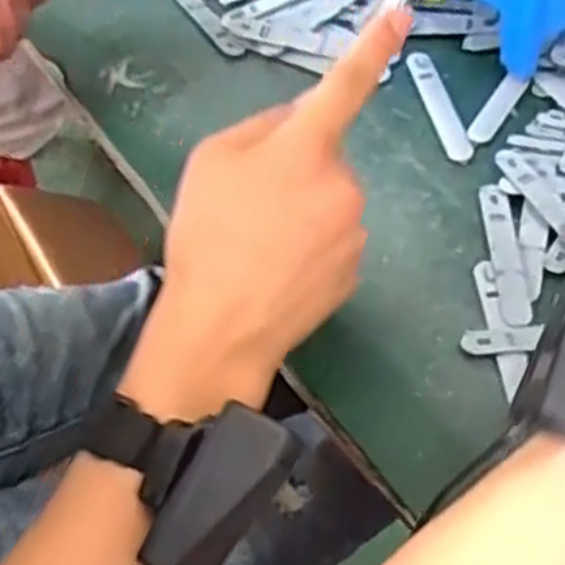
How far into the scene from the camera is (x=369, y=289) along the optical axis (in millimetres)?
493

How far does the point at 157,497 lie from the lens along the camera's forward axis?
1.117ft

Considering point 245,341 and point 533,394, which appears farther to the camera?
point 245,341

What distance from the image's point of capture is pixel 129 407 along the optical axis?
36.1 centimetres

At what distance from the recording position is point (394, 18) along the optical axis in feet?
1.429

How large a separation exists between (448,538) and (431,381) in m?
0.123

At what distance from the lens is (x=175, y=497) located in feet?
1.102

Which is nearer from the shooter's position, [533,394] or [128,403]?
[533,394]

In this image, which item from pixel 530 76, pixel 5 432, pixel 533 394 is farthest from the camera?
pixel 5 432

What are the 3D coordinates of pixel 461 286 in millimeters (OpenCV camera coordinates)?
(94, 3, 484)

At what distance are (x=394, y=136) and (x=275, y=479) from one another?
11.02 inches

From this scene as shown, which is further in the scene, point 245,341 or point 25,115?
point 25,115

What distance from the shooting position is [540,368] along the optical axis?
1.082ft

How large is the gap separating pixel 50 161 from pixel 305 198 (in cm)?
125.0

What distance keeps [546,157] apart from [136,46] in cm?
27.9

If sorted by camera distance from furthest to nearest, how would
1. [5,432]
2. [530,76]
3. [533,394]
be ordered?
1. [5,432]
2. [530,76]
3. [533,394]

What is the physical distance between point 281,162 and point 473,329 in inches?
5.56

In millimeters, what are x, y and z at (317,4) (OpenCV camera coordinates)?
(24, -181, 628)

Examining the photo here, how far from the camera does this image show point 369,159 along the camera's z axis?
55.1 centimetres

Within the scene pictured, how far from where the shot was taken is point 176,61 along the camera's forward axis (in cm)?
62.0

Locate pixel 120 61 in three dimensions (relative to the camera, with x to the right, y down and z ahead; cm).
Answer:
(-10.5, -14.2, 62.3)

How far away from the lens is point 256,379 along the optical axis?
0.395 m

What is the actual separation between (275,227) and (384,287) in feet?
0.388
